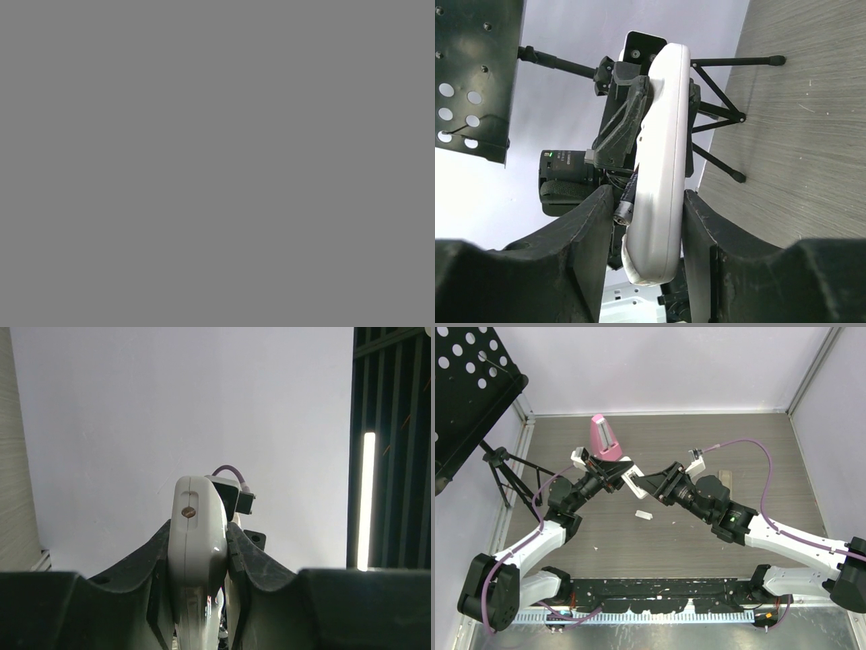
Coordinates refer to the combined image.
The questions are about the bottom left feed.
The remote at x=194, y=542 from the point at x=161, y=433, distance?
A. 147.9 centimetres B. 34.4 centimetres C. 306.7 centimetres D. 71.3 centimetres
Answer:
D.
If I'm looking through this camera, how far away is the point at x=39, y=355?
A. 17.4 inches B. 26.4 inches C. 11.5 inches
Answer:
B.
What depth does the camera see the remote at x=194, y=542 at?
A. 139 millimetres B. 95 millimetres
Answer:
B.
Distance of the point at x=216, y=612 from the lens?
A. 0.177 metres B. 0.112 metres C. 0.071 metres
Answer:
B.
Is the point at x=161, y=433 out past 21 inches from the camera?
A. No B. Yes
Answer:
B.
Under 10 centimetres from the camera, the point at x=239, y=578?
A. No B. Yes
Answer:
B.
